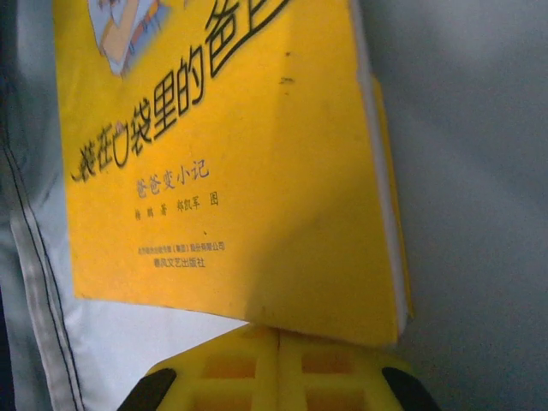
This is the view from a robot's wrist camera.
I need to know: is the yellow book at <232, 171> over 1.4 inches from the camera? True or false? true
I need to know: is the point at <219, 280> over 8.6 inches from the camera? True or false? false
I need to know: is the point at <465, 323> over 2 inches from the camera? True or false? true
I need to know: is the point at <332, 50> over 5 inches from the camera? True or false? false
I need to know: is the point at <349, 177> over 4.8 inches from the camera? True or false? false
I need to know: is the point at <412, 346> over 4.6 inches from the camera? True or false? false
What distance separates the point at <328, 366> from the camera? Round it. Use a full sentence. The depth of the point at <328, 366> is 3 inches.
